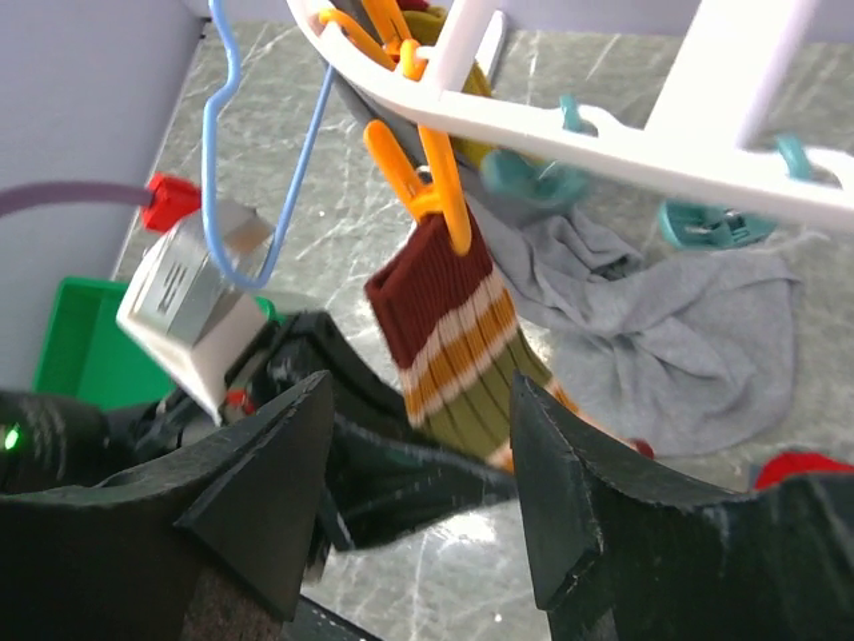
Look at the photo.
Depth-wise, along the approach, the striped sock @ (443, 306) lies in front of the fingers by 6 centimetres.
